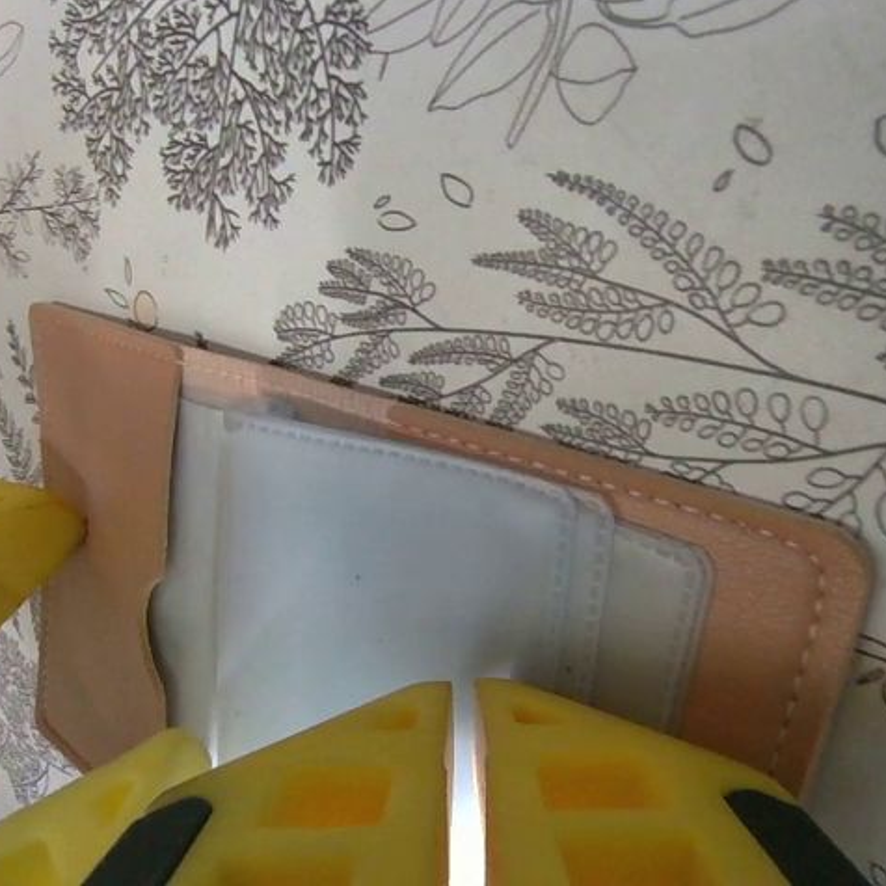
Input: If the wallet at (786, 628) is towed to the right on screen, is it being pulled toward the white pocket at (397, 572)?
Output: No
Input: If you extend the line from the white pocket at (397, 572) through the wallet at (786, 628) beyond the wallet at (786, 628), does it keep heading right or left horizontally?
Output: Right
